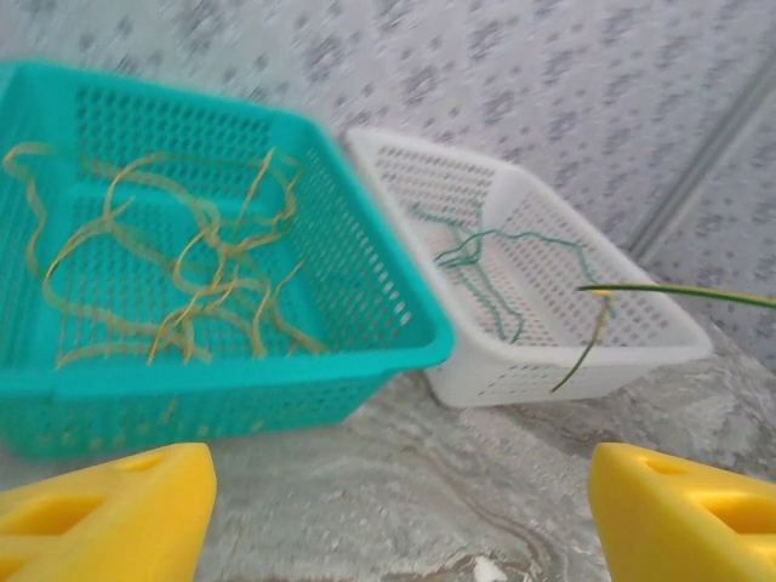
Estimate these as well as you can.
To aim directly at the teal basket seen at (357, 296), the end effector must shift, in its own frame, down.
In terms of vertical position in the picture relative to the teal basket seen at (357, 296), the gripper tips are further down.
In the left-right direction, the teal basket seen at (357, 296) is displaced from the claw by 3.2 centimetres left.
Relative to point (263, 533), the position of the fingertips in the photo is higher.
